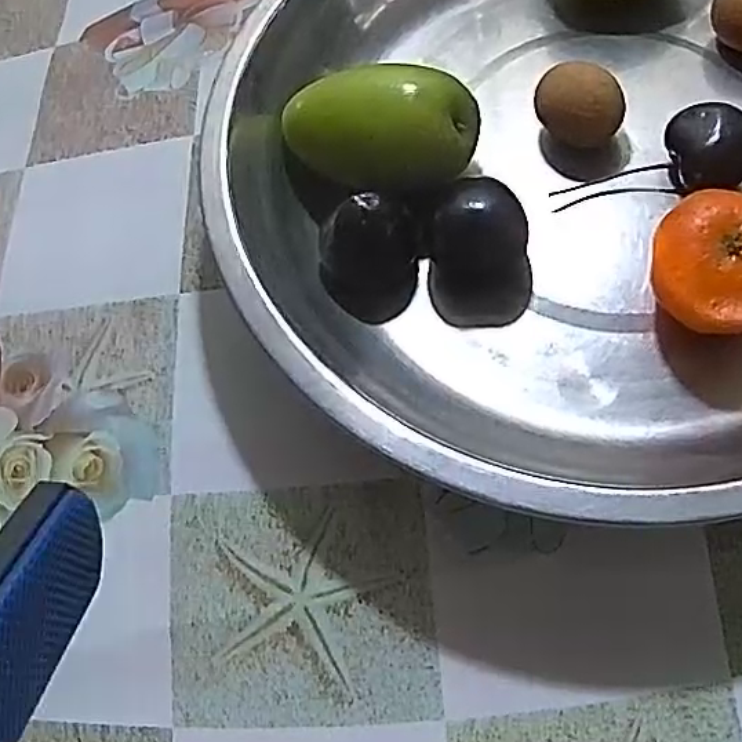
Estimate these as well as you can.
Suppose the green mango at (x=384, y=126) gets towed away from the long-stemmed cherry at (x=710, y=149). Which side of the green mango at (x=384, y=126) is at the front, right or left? left
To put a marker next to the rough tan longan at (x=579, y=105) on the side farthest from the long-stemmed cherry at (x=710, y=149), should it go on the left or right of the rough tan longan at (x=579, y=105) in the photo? left
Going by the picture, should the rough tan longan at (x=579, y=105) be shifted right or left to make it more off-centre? right
